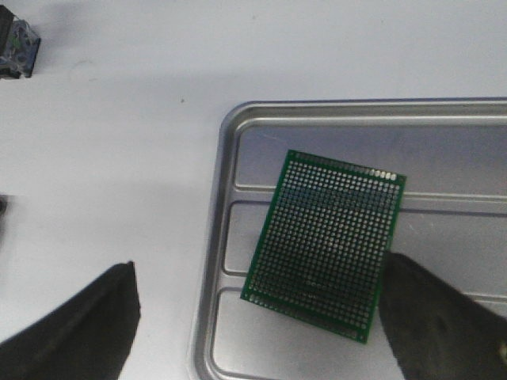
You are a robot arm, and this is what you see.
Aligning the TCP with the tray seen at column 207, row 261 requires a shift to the left.
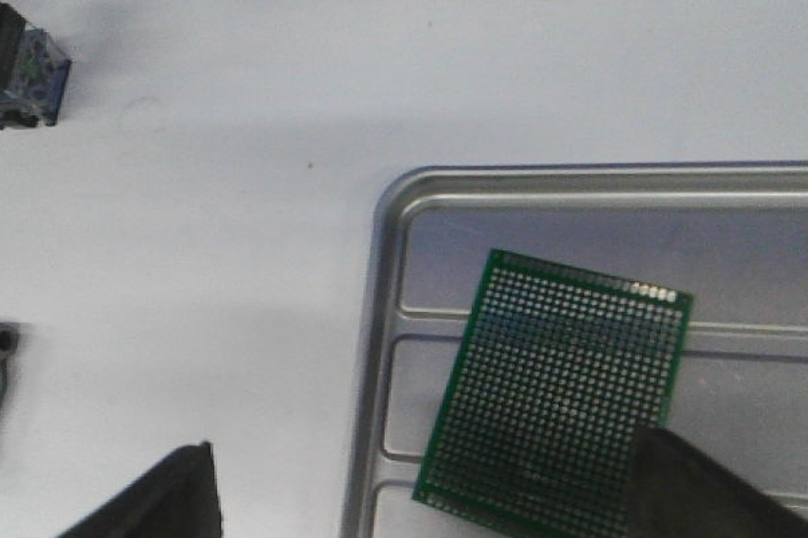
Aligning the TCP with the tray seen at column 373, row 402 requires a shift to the left.
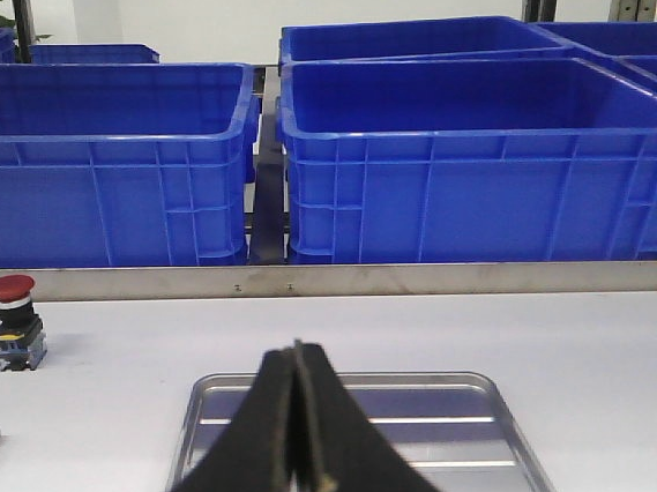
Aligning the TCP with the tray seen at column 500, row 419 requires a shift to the right.
